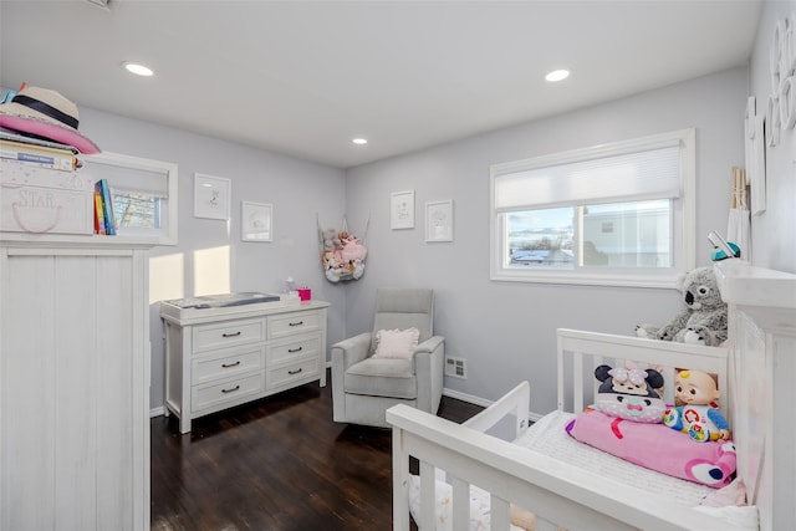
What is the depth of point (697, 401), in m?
1.511
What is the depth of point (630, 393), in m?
1.636
